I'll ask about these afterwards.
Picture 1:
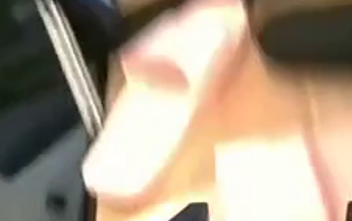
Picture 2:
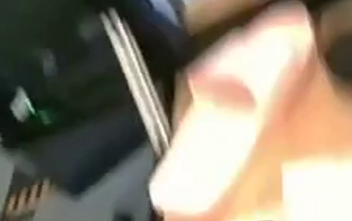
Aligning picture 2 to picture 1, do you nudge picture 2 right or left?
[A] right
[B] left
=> B
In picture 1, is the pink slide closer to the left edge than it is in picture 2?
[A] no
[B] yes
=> B
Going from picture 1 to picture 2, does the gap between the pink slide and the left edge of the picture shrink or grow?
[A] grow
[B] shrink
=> A
